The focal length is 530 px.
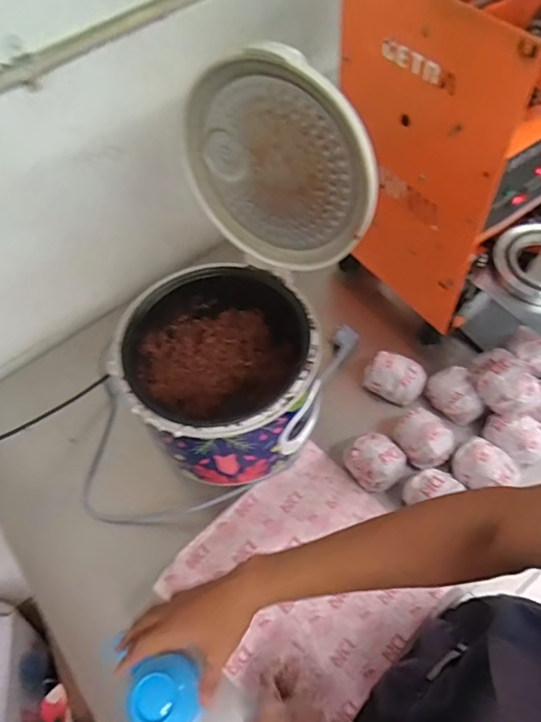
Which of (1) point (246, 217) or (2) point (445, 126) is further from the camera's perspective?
(1) point (246, 217)

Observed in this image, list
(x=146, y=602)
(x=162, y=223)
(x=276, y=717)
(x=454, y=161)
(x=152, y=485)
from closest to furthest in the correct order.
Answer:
(x=276, y=717), (x=454, y=161), (x=146, y=602), (x=152, y=485), (x=162, y=223)

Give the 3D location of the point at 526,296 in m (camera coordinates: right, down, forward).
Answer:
(0.333, -0.084, 0.684)

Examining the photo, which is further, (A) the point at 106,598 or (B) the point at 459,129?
(A) the point at 106,598

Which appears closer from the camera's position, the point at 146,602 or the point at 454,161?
the point at 454,161

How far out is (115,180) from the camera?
809 millimetres

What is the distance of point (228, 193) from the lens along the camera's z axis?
2.223ft

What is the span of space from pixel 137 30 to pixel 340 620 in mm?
798

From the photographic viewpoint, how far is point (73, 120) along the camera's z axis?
0.71 meters

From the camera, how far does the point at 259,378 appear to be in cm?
72.4

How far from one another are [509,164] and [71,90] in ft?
1.80

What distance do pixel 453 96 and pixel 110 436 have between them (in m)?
0.63

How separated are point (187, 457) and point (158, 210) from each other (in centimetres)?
44.2

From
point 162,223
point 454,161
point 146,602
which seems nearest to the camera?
point 454,161

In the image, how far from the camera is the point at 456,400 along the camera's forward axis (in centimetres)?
75.8

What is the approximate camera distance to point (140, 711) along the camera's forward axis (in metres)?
0.58

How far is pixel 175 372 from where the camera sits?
0.74 m

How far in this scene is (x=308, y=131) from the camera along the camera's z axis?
558mm

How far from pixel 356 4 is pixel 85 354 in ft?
2.59

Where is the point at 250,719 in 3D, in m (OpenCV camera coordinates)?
(-0.021, 0.377, 0.553)

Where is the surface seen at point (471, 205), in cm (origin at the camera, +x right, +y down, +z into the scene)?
(23.5, -18.2, 61.4)

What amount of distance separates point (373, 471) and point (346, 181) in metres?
0.38

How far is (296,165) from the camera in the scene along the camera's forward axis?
594 mm
